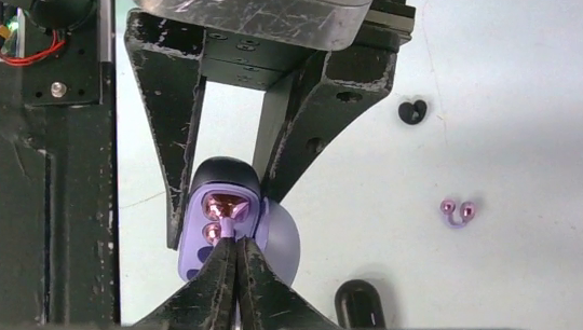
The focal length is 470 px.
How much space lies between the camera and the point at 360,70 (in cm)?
13.3

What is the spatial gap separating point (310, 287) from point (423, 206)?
0.129 metres

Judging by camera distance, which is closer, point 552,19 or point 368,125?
point 368,125

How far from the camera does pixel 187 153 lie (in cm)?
16.9

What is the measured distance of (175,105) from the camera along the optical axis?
150 mm

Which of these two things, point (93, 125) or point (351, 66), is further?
point (93, 125)

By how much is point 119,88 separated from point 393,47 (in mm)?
353

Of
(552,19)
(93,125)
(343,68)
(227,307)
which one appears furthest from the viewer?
(552,19)

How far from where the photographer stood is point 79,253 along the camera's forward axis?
0.393 meters

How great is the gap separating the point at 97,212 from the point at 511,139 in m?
0.392

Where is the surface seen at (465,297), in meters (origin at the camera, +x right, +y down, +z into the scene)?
(0.155, 0.120, 0.430)

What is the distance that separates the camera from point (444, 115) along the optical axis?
46.3 cm

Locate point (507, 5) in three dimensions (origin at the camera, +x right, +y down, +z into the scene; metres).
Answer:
(0.211, -0.156, 0.494)

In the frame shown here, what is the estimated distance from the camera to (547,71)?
485mm

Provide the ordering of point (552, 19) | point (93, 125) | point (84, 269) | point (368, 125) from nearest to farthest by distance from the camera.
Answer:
point (84, 269), point (93, 125), point (368, 125), point (552, 19)

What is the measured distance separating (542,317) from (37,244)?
45.9cm

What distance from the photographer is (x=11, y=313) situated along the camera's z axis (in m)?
0.373

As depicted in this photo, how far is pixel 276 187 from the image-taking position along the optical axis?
0.185 meters

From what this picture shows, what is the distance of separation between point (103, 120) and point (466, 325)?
14.96 inches

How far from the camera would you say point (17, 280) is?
1.245ft

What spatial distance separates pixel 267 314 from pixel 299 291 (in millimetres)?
342

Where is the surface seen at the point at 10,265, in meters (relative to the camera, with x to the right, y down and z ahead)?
(-0.250, 0.089, 0.381)

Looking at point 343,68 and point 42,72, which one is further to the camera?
point 42,72
